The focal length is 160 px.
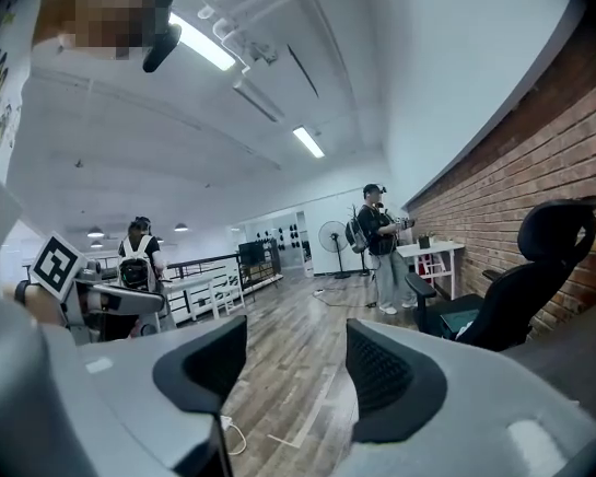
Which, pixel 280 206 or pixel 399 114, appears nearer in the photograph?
pixel 399 114

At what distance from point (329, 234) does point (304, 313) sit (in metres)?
2.064

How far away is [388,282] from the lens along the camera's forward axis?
1.665 meters

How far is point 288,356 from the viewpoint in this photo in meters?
1.316

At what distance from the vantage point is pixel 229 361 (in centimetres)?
6.8

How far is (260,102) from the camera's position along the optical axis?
5.218ft

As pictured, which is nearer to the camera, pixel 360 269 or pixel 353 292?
pixel 353 292

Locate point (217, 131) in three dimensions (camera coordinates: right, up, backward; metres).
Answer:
(-1.349, 1.795, -2.349)

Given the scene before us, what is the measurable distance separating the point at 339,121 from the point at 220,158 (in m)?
2.484

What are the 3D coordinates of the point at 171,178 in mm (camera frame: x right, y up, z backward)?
(-3136, 1488, -3398)

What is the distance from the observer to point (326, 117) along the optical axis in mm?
2397

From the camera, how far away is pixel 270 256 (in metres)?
4.504

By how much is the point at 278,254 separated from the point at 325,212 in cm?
177.3

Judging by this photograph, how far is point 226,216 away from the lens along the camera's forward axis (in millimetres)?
4778

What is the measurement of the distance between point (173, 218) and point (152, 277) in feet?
12.204

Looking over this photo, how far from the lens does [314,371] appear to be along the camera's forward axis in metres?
1.070

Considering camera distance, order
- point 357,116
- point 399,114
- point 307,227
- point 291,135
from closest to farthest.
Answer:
point 399,114 → point 357,116 → point 291,135 → point 307,227

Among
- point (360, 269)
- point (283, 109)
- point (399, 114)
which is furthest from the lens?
point (360, 269)

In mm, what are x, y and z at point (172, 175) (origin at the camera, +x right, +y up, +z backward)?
(-3053, 1541, -3333)

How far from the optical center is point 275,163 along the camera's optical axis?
3.867 meters

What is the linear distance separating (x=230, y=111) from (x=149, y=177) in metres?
2.648

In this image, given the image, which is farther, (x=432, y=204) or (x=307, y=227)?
(x=307, y=227)

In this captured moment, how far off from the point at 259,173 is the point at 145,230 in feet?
12.087
